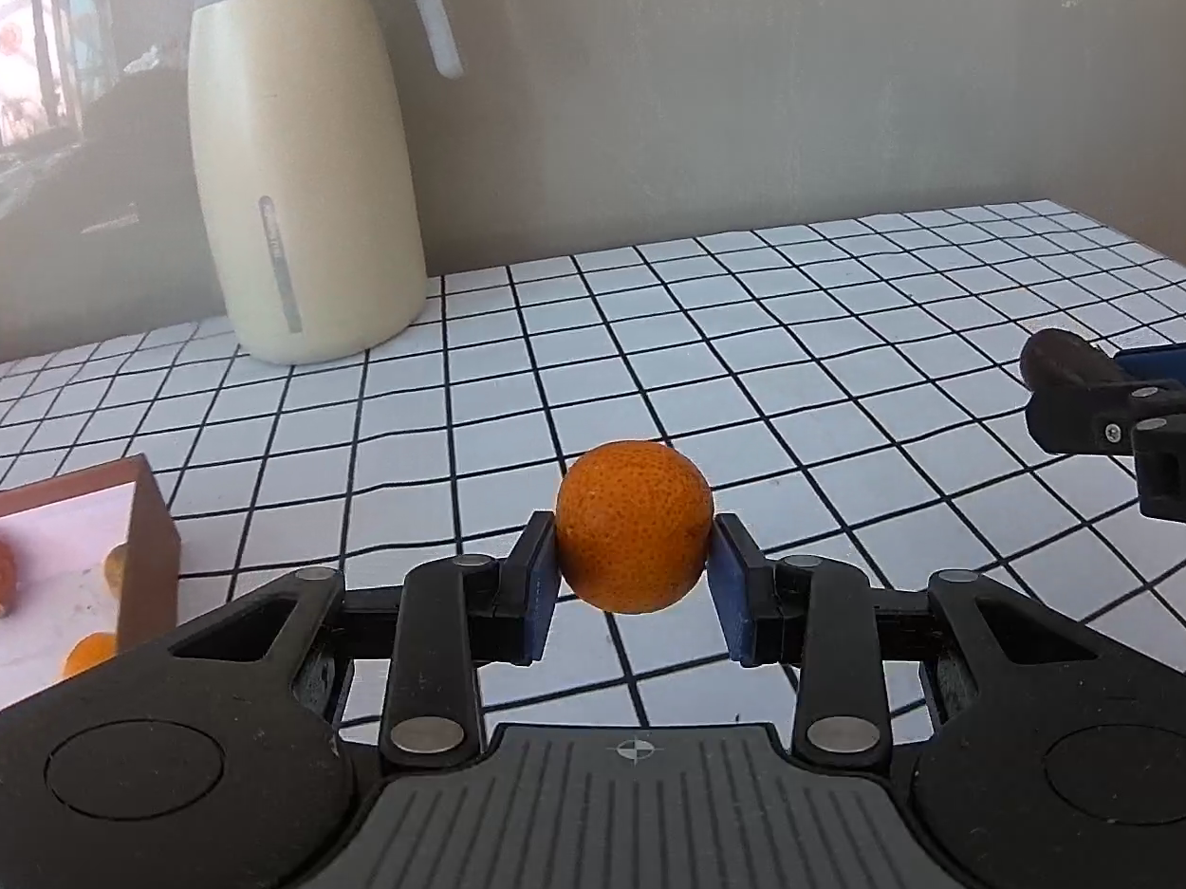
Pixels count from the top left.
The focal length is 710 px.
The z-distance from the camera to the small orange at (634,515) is 14 centimetres.
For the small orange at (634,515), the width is 3 centimetres.
